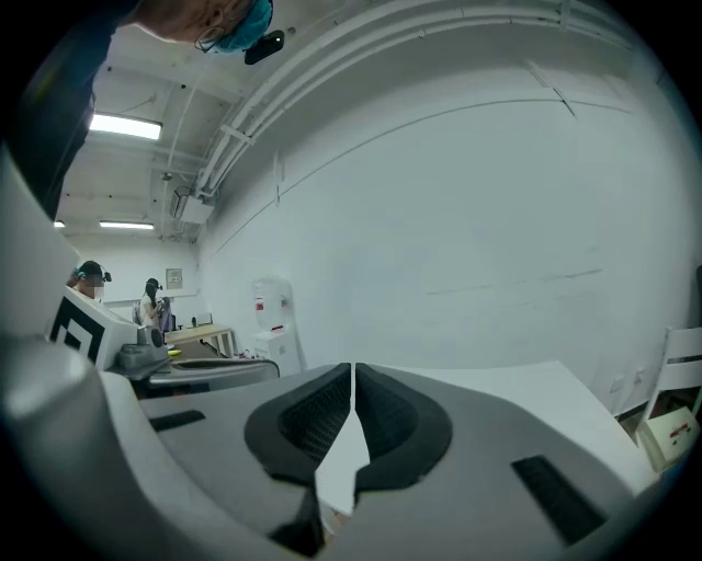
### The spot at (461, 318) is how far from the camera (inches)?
~28.9 in

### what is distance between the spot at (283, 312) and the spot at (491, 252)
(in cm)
~152.0 cm

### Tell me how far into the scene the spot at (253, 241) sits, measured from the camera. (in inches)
~69.9 in

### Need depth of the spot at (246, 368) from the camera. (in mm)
~111 mm

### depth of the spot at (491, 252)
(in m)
~0.644 m

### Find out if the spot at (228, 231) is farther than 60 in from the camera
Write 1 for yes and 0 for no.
1

